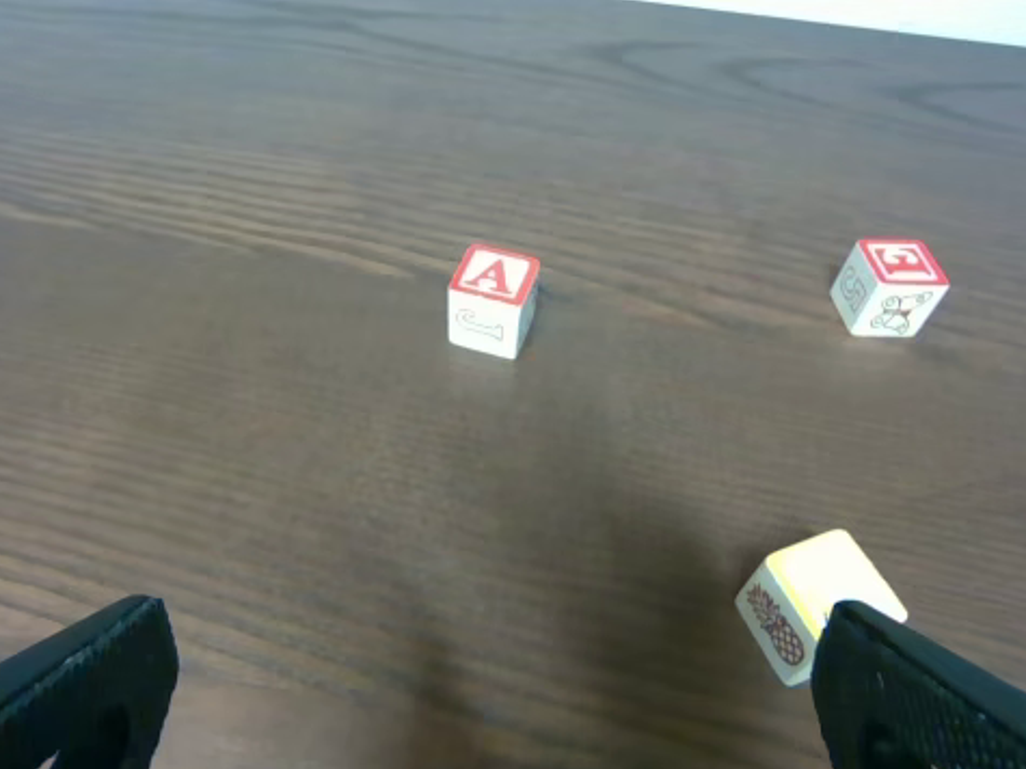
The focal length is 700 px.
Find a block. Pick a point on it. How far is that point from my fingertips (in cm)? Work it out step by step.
Where the fingertips would meet: pixel (481, 636), depth ≈ 9.5 cm
Block: pixel (817, 573), depth ≈ 19.9 cm
Ahead = object depth - fingertip depth = 19.9 - 9.5 = 10.4 cm
Right of the fingertips ≈ 9.5 cm
Down from the fingertips ≈ 1.9 cm
Distance = sqrt(ahead^2 + right^2 + down^2) = sqrt(10.4^2 + 9.5^2 + 1.9^2) = 14.2 cm
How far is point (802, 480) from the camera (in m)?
0.258
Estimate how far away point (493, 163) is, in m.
0.381
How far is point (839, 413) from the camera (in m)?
0.278
